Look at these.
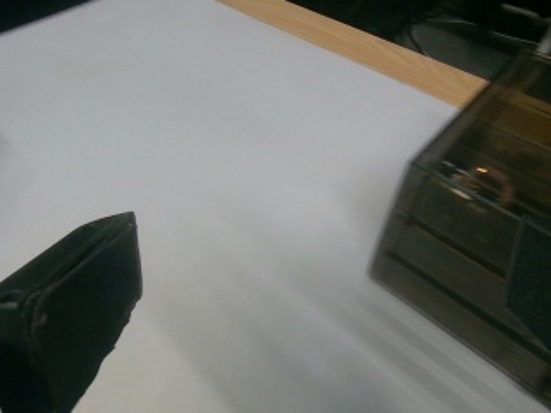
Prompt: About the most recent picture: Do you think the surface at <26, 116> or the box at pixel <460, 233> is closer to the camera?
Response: the box at pixel <460, 233>

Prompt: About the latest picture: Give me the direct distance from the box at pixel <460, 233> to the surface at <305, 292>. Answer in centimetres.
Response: 10.1 cm

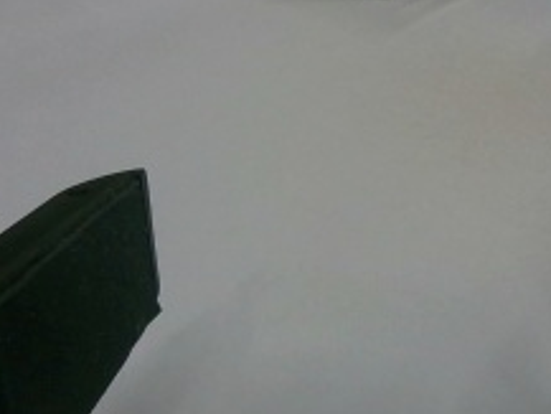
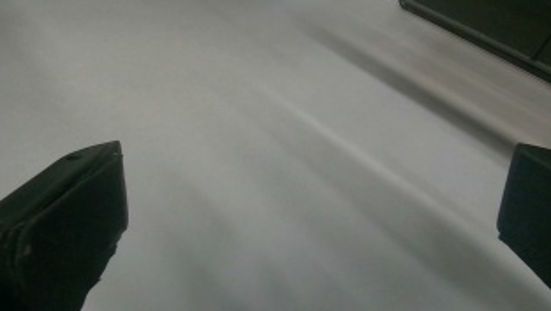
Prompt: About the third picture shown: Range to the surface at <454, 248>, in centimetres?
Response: 14.8 cm

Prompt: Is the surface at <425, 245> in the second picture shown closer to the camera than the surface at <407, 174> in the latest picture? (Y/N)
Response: N

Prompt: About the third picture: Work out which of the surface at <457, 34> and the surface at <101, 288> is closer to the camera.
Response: the surface at <101, 288>

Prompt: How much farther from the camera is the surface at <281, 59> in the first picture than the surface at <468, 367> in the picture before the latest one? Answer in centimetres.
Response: 23.5 cm

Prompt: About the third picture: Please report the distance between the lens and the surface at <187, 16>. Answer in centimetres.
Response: 22.4 cm

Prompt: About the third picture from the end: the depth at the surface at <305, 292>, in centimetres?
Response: 23.2 cm

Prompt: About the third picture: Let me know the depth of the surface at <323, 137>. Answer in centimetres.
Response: 17.6 cm

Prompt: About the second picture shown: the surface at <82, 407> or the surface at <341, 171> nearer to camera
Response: the surface at <82, 407>

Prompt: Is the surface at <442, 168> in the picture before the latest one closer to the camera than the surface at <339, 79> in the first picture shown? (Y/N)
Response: Y

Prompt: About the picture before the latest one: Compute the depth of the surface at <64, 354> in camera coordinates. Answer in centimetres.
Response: 7.5 cm

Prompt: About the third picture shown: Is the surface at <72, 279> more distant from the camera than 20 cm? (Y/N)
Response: N

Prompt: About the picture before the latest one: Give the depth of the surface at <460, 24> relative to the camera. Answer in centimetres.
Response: 34.5 cm

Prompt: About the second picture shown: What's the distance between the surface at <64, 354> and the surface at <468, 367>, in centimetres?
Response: 12.4 cm

